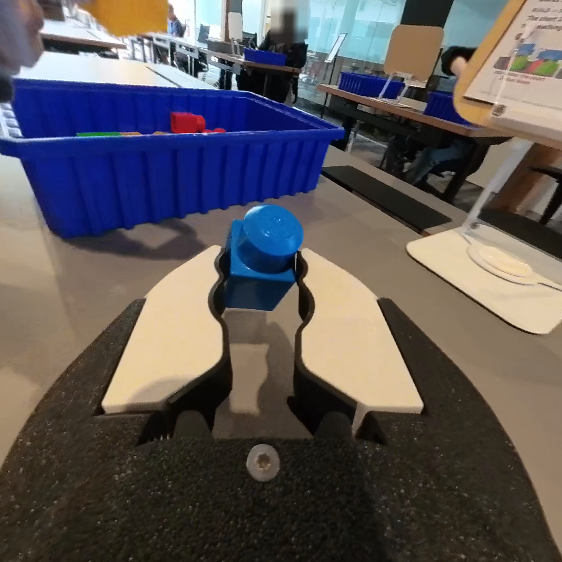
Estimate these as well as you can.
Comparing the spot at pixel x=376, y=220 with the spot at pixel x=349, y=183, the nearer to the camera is the spot at pixel x=376, y=220.
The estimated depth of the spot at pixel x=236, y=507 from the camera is 4.4 centimeters.
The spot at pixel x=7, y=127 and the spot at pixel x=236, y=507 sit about 33.3 centimeters from each other.
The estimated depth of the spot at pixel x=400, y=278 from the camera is 33.3 centimeters.
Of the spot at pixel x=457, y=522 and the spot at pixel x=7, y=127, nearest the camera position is the spot at pixel x=457, y=522.
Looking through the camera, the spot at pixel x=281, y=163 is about 39.3 centimeters away.
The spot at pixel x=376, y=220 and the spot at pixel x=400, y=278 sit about 14.0 centimeters from each other.
